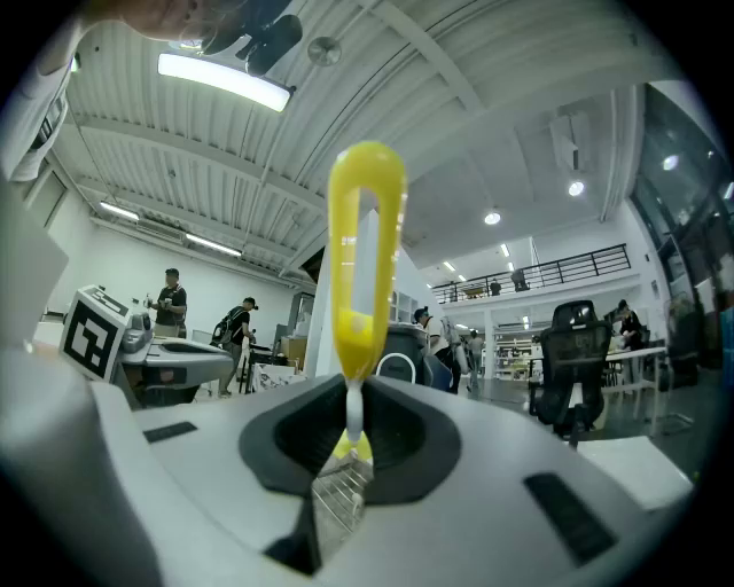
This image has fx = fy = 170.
larger camera distance point (x=357, y=399) or point (x=486, y=287) - Point (x=486, y=287)
Euclidean distance point (x=489, y=398) to point (x=486, y=287) - 424 centimeters
less depth (point (x=469, y=248) vs point (x=445, y=353)) - Point (x=445, y=353)
range offset point (x=489, y=398) behind point (x=280, y=189) - 96 centimeters
point-to-point distance point (x=210, y=302)–point (x=280, y=189) - 328 centimeters
distance between point (x=445, y=353) and point (x=469, y=248) - 562 centimeters
